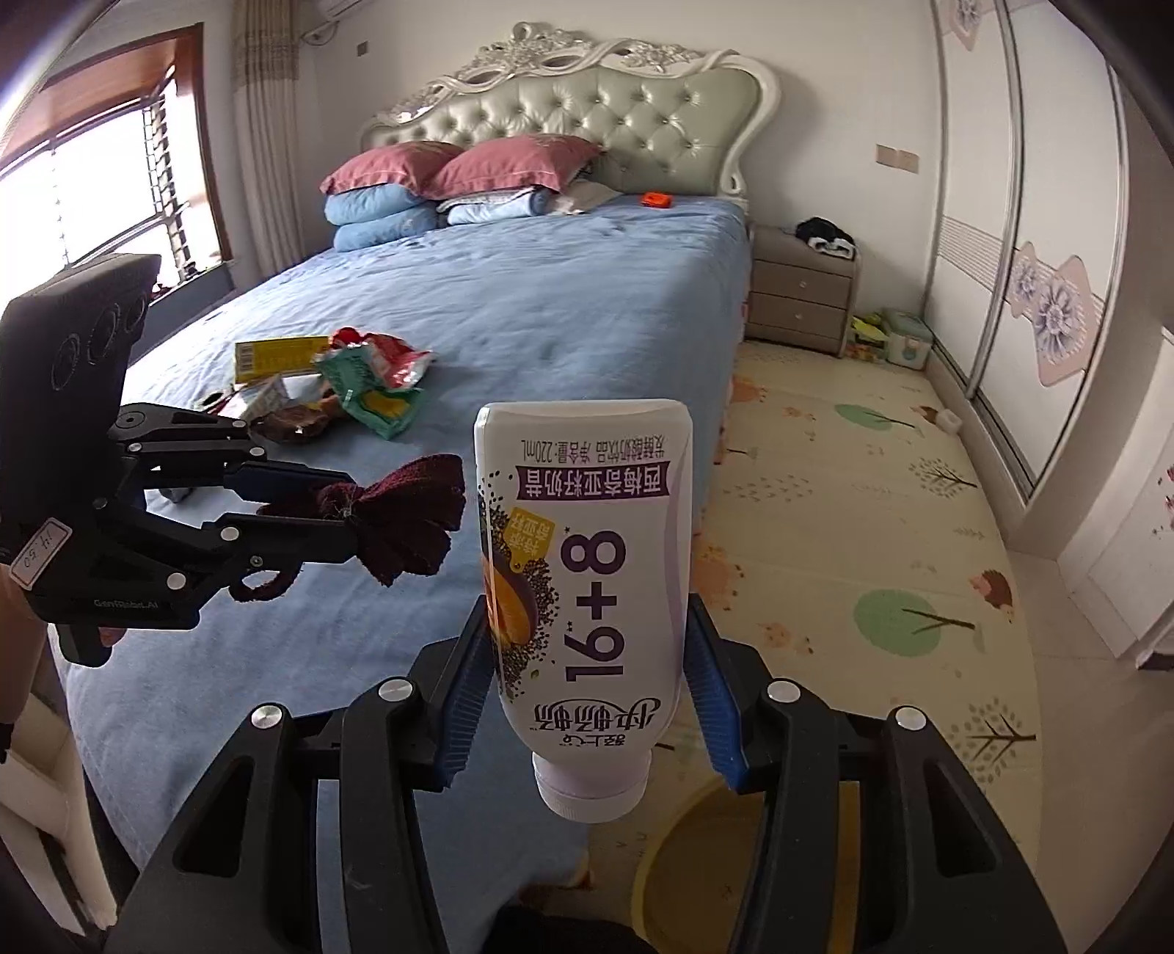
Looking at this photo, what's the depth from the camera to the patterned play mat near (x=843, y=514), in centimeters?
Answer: 92.6cm
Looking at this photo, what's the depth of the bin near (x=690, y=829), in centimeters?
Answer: 47.9cm
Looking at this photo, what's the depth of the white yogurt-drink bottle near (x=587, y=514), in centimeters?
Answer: 9.3cm
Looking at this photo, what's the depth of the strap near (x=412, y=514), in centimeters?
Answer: 16.1cm
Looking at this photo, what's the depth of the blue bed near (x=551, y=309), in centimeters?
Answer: 54.6cm
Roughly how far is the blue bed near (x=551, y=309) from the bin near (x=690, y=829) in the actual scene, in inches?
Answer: 28.5in
